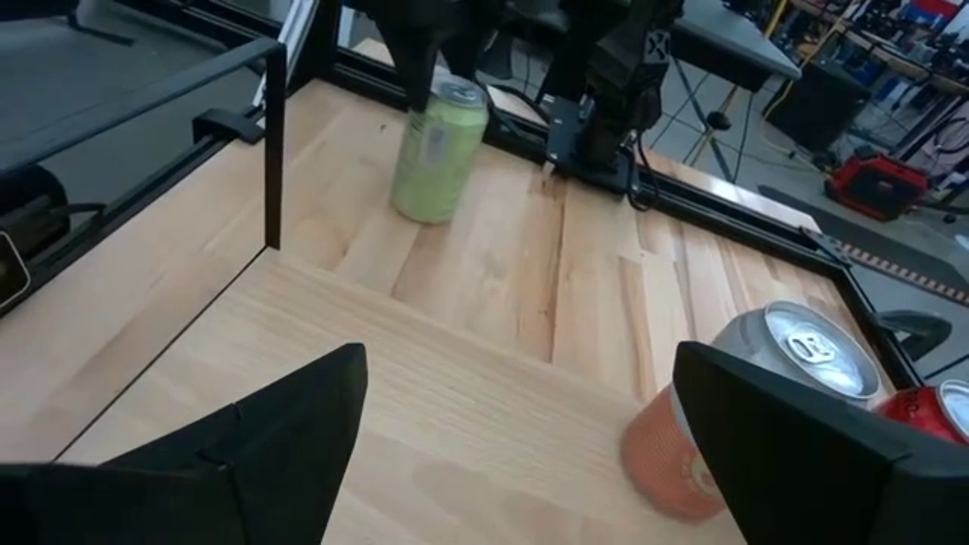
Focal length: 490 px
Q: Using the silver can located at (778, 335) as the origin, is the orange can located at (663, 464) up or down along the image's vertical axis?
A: down
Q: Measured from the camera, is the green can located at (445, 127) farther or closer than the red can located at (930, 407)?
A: farther
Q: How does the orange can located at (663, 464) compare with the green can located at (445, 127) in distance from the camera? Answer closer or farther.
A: closer
